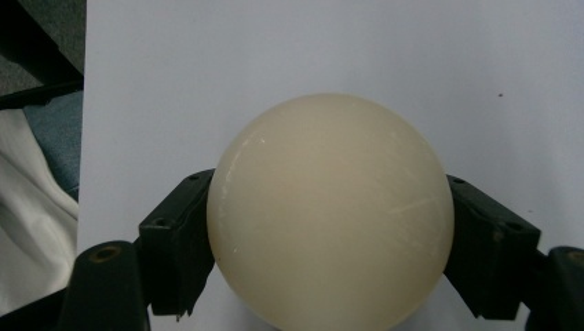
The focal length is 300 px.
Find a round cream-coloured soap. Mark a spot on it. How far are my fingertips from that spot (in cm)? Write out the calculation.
Where the fingertips would meet: at (315, 182), depth ≈ 11.2 cm
Round cream-coloured soap: at (331, 213), depth ≈ 6.2 cm
Forward = object depth - fingertip depth = 6.2 - 11.2 = -5.0 cm
Right of the fingertips ≈ -0.1 cm
Down from the fingertips ≈ 0.3 cm
Distance = √(forward² + right² + down²) = √((-5.0)² + (-0.1)² + 0.3²) = 5.0 cm
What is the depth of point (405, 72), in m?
0.12
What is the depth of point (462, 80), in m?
0.12
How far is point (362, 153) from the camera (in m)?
0.07
